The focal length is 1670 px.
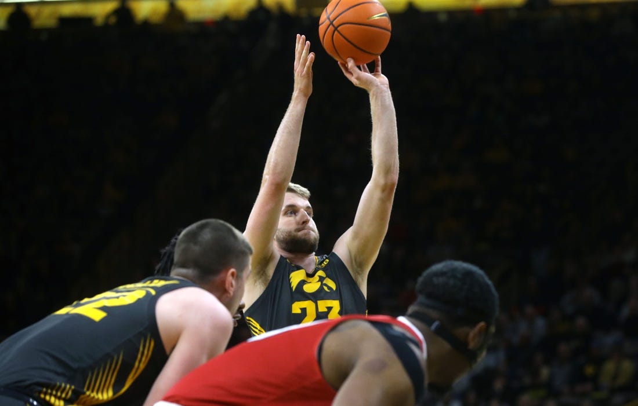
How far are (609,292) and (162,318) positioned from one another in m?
17.3

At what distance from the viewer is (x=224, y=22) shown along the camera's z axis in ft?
116

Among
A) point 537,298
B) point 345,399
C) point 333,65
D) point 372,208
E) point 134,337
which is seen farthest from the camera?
point 333,65

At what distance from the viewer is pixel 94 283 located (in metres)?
25.4

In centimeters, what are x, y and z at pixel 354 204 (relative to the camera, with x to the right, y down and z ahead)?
(60, 2, 2844)

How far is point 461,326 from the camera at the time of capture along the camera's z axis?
5309 mm

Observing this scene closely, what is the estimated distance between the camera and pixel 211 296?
6.10 metres

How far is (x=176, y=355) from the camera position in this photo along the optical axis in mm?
5941

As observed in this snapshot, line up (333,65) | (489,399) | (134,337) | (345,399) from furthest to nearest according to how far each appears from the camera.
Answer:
1. (333,65)
2. (489,399)
3. (134,337)
4. (345,399)

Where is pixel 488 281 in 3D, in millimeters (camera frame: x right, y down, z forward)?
(547, 254, 5422)

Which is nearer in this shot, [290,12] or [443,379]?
[443,379]

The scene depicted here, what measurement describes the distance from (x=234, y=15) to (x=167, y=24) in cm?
158

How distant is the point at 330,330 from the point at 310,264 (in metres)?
4.69

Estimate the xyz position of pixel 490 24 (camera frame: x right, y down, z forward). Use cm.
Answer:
(346, -361, 3381)

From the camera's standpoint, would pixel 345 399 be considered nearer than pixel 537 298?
Yes

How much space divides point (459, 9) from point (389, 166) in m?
25.7

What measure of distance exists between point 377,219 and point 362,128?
22557 millimetres

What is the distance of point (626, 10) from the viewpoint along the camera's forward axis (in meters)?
33.2

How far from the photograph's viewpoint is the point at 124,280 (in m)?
25.8

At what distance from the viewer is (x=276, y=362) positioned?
5.22 metres

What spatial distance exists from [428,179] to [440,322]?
2397cm

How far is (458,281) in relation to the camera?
209 inches
